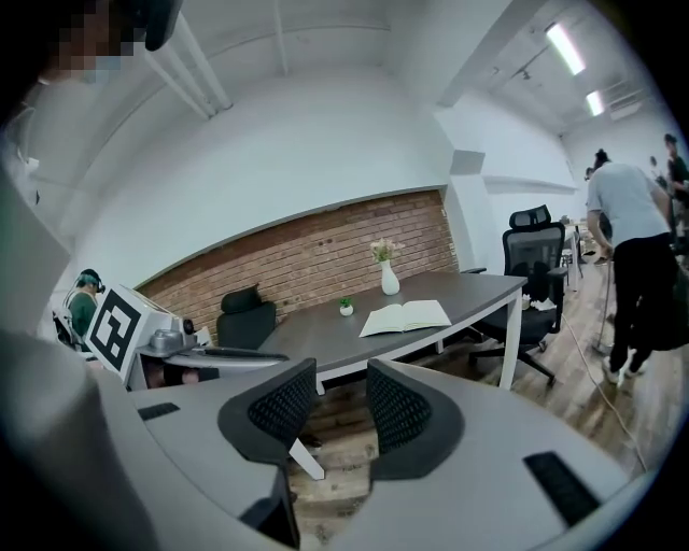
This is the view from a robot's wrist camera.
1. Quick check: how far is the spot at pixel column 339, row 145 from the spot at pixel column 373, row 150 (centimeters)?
Approx. 25.3 centimeters.
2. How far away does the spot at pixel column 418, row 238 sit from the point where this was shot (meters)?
Approx. 1.235 meters.
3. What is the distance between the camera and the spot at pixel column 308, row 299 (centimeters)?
Approx. 119.0 centimeters.
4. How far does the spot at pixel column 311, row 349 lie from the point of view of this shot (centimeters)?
Approx. 53.1 centimeters.
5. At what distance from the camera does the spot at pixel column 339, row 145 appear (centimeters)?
Approx. 100.2 centimeters.
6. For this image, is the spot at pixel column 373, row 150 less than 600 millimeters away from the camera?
No.
